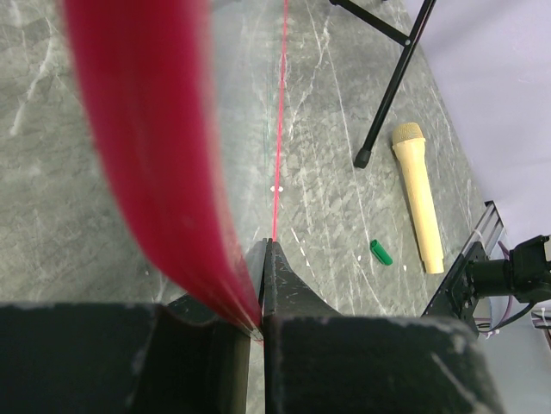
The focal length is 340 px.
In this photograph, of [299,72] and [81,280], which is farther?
[299,72]

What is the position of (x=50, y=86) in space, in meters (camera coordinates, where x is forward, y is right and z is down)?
(0.237, -0.159, -0.087)

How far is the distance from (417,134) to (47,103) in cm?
46.8

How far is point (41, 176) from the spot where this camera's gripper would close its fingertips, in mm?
170

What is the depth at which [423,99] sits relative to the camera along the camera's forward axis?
2.226ft

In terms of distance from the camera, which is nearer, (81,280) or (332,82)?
(81,280)

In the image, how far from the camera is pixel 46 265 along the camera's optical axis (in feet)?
0.70

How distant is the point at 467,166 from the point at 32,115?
31.71 inches

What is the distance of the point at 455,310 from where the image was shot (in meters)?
0.55

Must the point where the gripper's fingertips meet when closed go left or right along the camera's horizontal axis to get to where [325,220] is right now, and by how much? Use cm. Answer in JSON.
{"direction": "right", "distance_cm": 6.5}

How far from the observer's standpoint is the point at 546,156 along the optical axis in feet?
2.33

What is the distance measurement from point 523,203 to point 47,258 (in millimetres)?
912

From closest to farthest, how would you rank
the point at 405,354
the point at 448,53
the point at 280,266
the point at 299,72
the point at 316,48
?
the point at 405,354 < the point at 280,266 < the point at 299,72 < the point at 316,48 < the point at 448,53

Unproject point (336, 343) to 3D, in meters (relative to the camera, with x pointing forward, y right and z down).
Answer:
(0.033, 0.006, 0.013)

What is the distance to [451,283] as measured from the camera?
1.840 feet

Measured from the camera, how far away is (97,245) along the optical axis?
234 millimetres

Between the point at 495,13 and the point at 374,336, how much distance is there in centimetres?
87.6

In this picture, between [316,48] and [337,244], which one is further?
[316,48]

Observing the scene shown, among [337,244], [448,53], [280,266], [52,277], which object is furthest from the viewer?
[448,53]

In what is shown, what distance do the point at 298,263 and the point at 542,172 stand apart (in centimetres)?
68.3

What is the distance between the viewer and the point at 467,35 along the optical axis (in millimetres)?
716

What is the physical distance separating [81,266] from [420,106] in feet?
2.13

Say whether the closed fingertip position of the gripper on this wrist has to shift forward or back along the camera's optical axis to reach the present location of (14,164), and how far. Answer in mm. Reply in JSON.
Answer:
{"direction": "forward", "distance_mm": 64}

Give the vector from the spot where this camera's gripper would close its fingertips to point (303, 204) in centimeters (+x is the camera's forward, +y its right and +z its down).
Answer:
(22.9, 3.9, -2.2)

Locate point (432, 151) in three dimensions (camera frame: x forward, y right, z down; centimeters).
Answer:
(64.7, 30.6, -11.1)

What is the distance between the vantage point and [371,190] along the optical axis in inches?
18.69

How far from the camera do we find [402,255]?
488mm
